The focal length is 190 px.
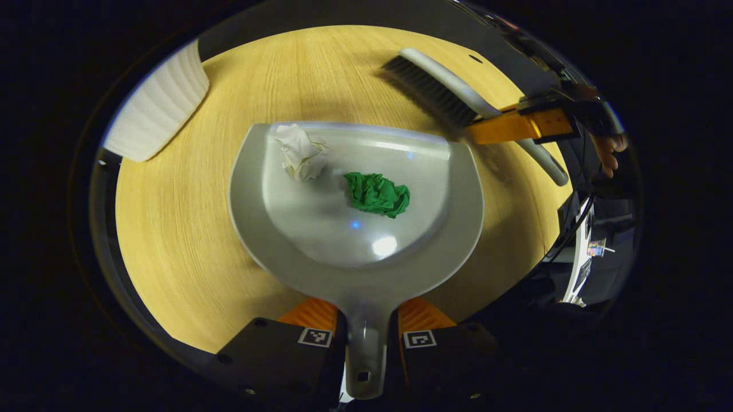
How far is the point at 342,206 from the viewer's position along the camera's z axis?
0.487ft

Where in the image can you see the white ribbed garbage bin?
[157,109]

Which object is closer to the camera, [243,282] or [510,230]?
[243,282]

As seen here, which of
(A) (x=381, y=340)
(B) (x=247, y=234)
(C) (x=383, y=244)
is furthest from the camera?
(C) (x=383, y=244)

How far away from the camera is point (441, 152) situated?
0.161 meters

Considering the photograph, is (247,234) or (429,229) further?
(429,229)

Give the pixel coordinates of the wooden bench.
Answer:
(172, 229)

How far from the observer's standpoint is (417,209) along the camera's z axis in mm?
155

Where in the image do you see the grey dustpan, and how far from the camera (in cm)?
[355, 229], 14.7 cm

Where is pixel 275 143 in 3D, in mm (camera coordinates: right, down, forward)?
(-83, -68, 144)

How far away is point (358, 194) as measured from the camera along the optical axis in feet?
0.465

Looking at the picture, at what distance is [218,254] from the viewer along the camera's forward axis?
0.422 feet

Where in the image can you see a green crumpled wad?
[378,194]

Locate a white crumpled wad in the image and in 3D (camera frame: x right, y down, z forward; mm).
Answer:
[300,153], at (-54, -53, 140)

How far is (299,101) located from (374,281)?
216mm

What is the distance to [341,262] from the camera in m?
0.139

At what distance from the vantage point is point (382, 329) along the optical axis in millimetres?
83

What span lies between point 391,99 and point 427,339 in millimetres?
252

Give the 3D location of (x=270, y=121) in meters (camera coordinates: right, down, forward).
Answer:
(-0.101, -0.105, 0.155)

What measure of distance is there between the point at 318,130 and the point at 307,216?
85 mm

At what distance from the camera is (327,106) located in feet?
0.552

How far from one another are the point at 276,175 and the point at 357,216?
8.1 cm
